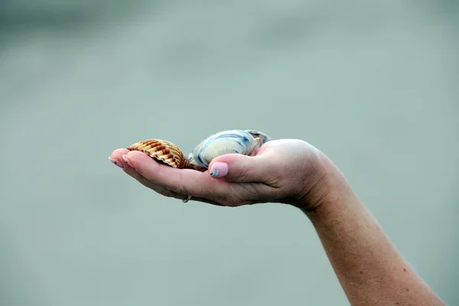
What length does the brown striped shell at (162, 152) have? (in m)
0.048 metres
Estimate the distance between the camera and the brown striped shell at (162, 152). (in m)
0.540 metres
